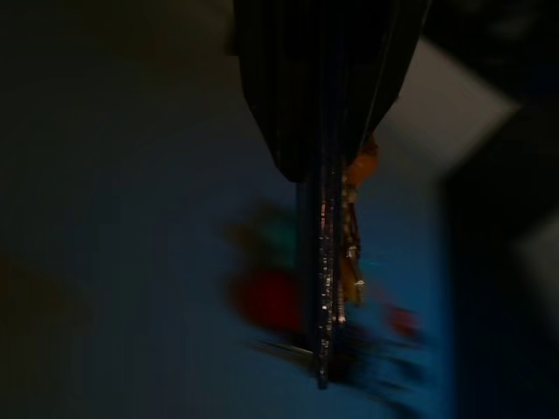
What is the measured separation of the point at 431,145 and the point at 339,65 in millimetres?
850

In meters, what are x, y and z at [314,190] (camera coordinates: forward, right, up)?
(0.077, 0.008, 0.006)

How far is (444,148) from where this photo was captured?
82.1 centimetres

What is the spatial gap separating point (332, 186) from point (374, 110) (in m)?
0.018

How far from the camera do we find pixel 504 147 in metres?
0.790

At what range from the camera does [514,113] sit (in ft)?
2.508

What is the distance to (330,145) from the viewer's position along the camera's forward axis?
0.232ft

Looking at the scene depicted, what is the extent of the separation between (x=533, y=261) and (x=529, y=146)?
274mm

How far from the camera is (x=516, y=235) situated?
0.835m

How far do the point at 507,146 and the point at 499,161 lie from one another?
0.121 feet

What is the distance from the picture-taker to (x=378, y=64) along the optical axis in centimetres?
6.6

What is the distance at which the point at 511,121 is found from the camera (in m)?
0.770

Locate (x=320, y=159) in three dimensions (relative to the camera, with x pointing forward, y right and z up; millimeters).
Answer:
(73, 9, 12)

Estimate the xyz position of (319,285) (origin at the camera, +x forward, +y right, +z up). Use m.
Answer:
(0.084, 0.010, -0.017)

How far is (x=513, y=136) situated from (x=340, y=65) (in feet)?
2.941

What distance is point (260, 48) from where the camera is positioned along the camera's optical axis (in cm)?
6.8

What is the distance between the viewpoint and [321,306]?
87mm
